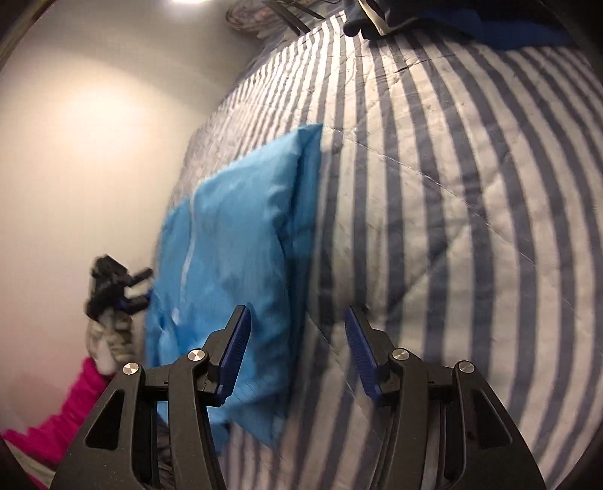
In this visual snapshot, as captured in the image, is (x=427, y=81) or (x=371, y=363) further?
(x=427, y=81)

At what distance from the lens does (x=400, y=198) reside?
0.119 m

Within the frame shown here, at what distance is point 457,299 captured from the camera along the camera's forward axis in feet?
0.272

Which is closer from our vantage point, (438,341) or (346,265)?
(438,341)

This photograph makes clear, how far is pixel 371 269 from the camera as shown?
123 millimetres

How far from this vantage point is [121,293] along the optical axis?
338mm

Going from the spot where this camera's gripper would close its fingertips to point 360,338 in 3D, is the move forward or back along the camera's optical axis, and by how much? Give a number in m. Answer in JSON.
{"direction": "back", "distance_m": 0.037}

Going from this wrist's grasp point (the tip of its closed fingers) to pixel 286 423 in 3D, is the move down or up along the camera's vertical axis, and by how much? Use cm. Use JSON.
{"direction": "down", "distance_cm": 8.3}

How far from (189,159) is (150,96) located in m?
0.342

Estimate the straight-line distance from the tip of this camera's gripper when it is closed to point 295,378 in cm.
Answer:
5.0

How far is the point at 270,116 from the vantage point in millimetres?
279

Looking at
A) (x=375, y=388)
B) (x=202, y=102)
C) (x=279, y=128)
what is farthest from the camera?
(x=202, y=102)

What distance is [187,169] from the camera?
1.728ft

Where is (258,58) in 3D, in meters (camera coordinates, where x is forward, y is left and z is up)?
(0.634, 0.145, 0.709)

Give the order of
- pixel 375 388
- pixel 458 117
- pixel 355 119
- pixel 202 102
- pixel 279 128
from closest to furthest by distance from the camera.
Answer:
pixel 375 388 → pixel 458 117 → pixel 355 119 → pixel 279 128 → pixel 202 102

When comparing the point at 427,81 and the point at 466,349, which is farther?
the point at 427,81

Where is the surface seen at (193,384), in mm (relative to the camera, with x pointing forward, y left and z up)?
(62, 35, -45)

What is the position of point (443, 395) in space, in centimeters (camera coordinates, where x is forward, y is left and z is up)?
(6.2, -5.6, -5.6)

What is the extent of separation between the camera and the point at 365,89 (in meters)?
0.166

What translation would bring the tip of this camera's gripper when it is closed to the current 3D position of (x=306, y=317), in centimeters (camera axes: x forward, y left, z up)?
(1.8, -0.5, -0.7)

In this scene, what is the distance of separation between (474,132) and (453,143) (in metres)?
0.016

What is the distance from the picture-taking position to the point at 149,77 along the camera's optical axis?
1.732 feet

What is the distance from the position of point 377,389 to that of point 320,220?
0.117 metres

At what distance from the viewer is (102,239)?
1.503 feet

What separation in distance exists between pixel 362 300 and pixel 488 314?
2.73 inches

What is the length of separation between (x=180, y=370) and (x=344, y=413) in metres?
0.091

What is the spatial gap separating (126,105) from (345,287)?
33.13 inches
